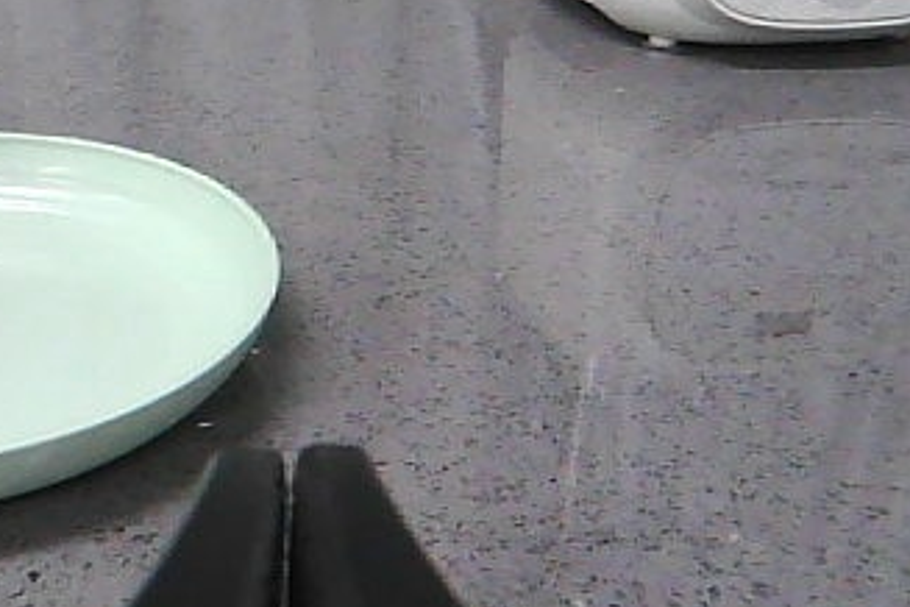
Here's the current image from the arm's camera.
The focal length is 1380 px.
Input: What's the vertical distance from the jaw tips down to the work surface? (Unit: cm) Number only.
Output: 11.7
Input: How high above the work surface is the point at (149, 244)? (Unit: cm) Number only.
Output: 1.7
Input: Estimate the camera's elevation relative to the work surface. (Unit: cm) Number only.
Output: 19.3
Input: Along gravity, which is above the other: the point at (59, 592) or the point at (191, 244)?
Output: point at (191, 244)
